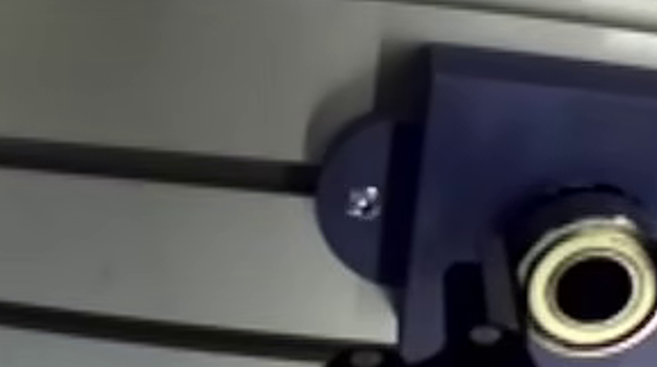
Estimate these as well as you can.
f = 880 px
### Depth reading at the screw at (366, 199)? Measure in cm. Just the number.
20.5

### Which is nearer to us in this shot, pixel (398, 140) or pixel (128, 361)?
pixel (398, 140)

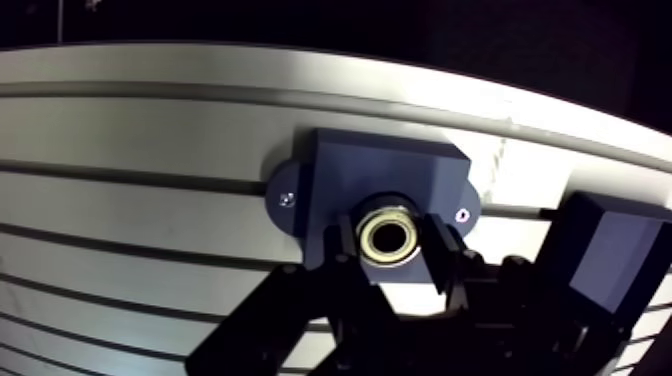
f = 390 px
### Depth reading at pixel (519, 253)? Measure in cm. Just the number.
23.1

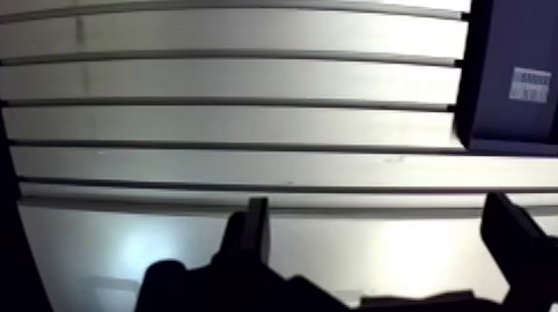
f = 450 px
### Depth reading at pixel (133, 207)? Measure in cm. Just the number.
49.9

